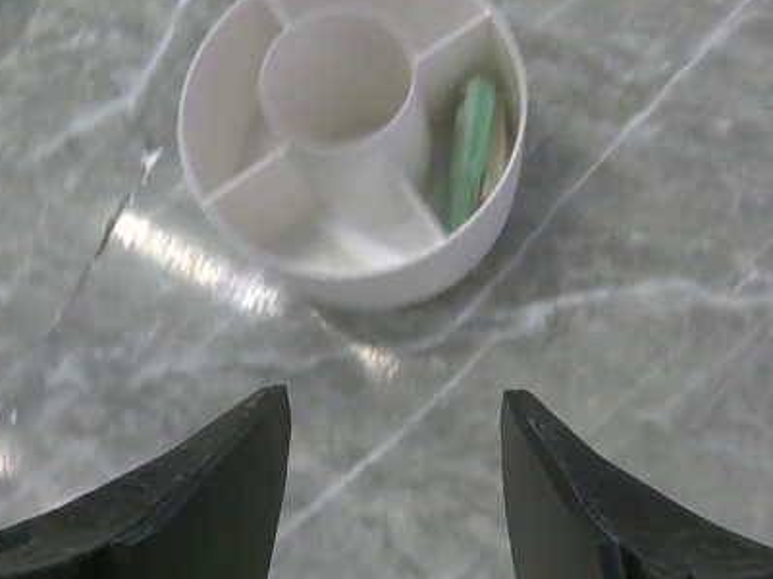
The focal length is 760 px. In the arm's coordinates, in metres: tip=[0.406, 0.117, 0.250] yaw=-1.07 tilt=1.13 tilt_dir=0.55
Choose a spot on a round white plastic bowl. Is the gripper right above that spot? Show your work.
Round white plastic bowl: at (322, 83)
Spot straight below the gripper: (466, 468)
Error right in the image ≈ -0.057 m
Error up in the image ≈ 0.165 m
Image right, in the arm's axes = (cos(yaw), sin(yaw)) = (cos(-1.07), sin(-1.07)) = (0.480, -0.877)
Image up, in the arm's axes = (-sin(yaw), cos(yaw)) = (0.877, 0.480)
Move = error right × image right + error up × image up = -0.057 × (0.480, -0.877) + 0.165 × (0.877, 0.480) = (0.117, 0.129) m
Target = tip + move = (0.406, 0.117) + (0.117, 0.129) = (0.523, 0.246) m
Distance to move = √(0.117² + 0.129²) = 0.174 m
Lined up (within 0.02 m)? 0.174 ≥ 0.02, so no
